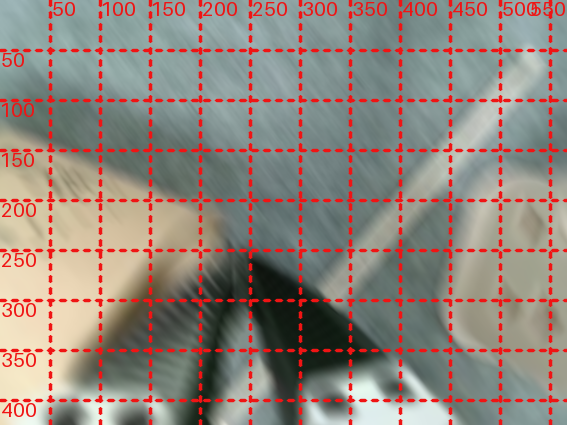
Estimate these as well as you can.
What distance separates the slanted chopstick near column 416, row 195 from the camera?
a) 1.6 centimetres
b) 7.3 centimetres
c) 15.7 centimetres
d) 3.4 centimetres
c
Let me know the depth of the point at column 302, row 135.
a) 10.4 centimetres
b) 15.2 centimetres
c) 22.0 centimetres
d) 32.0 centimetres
b
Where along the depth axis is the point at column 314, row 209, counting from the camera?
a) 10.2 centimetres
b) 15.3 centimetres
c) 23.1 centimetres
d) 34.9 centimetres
b
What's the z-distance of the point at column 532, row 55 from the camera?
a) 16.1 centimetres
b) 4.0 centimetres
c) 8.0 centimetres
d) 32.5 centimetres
a
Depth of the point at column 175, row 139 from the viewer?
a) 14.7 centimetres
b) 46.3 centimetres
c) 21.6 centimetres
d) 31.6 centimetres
a
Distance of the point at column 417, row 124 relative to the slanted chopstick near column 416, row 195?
2.8 centimetres
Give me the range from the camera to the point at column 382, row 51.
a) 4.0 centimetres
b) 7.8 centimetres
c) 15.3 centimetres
c
